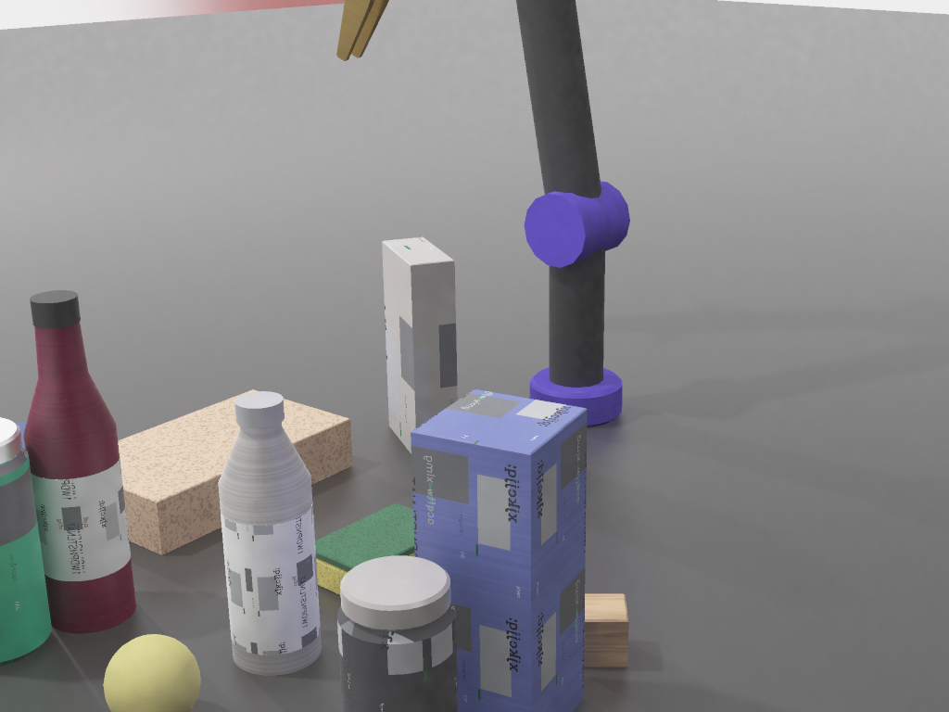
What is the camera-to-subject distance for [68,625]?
0.917 metres

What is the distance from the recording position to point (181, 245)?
1.942 m

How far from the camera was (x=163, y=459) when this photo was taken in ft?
3.563

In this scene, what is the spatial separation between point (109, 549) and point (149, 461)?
180mm

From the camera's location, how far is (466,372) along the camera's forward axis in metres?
1.407

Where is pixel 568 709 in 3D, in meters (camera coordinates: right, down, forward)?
(0.057, 0.214, 0.813)

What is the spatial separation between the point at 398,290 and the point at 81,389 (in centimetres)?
35.9

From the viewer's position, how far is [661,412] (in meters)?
1.291

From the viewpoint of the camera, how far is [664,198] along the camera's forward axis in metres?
2.182

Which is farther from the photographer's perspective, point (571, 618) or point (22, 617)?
point (22, 617)

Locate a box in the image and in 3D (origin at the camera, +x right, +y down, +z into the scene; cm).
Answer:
[508,544], at (1.8, 10.3, 73.4)

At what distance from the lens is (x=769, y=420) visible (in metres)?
1.266

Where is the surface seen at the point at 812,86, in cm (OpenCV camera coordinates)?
(85.1, -67.8, 338.4)

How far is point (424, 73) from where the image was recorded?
3753mm

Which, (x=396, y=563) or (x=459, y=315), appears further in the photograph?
(x=459, y=315)

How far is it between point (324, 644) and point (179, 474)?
22.9 cm

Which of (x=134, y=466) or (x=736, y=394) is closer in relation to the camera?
(x=134, y=466)

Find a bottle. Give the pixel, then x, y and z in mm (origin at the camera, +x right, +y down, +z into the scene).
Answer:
[269,543], at (-128, 117, 835)

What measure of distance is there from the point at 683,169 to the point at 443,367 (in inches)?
53.23
